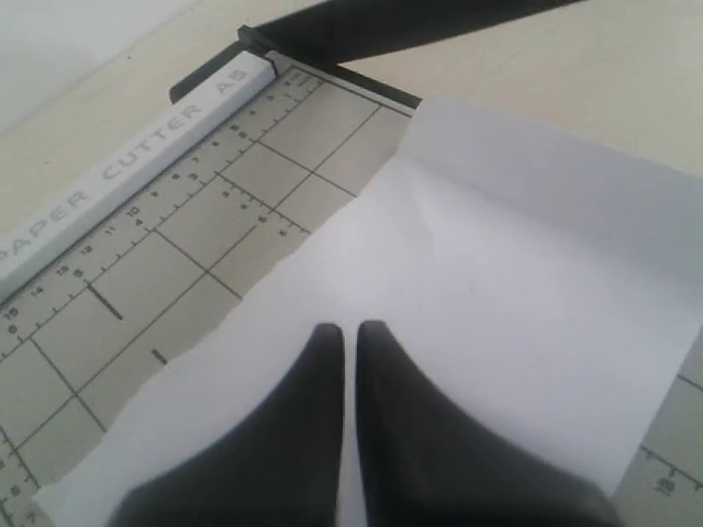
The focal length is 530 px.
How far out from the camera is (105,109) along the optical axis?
29.5cm

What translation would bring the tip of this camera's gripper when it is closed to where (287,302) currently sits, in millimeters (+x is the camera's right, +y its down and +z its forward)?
(-17, -10, 36)

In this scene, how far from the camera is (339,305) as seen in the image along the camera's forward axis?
15.3cm

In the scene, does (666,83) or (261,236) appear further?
(666,83)

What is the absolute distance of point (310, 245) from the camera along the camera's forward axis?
168 mm

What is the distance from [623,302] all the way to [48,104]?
1.017 feet

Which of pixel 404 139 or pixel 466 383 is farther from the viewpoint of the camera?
pixel 404 139

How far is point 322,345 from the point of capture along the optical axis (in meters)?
0.103

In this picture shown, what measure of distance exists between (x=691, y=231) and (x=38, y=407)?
0.627 ft

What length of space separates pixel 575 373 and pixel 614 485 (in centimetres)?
2.6

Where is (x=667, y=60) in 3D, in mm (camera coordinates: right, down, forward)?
(144, -80, 238)

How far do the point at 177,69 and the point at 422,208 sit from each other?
20.1 centimetres

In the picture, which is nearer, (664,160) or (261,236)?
(261,236)

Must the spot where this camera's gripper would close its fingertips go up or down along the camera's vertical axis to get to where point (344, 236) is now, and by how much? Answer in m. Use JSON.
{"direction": "up", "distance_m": 0.029}

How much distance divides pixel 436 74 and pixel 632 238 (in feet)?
0.461

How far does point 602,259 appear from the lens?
0.491ft

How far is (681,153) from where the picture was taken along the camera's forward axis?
0.209m

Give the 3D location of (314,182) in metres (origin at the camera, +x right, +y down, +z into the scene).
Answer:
(-0.010, -0.020, 0.185)

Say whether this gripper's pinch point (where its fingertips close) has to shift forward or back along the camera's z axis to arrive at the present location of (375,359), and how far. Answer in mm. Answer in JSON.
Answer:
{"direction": "back", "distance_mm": 24}

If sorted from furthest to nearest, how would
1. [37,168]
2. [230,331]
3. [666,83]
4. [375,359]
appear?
[37,168], [666,83], [230,331], [375,359]

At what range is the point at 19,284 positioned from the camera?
178 mm

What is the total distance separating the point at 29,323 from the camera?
0.171 metres

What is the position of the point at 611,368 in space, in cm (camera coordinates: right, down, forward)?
(6.5, 3.1, 13.0)

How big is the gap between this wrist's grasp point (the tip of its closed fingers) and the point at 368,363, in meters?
0.027

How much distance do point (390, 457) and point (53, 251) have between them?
15.9cm

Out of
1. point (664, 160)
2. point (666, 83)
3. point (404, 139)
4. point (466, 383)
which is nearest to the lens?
point (466, 383)

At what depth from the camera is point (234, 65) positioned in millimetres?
218
